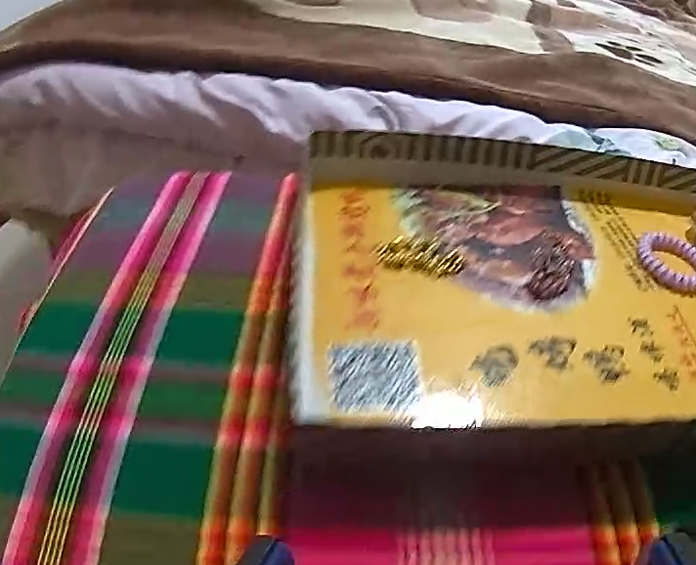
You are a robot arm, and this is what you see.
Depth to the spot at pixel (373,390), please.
24.4 cm.
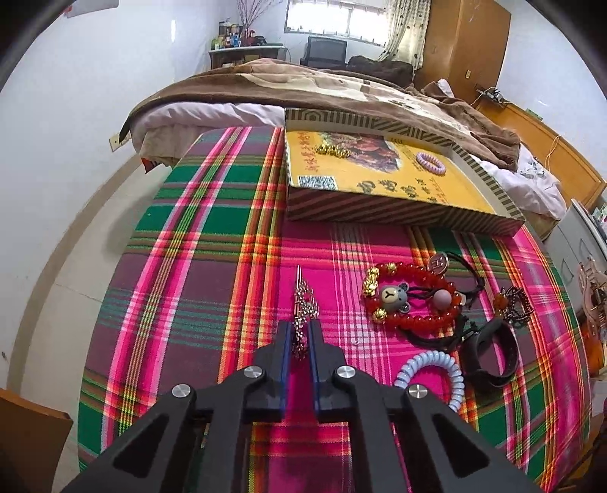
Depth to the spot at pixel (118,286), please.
13.9 cm.
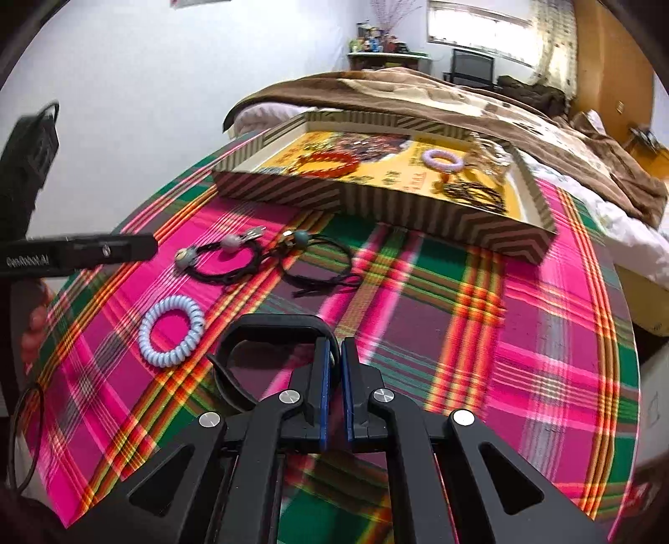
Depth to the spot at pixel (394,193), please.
17.2 cm.
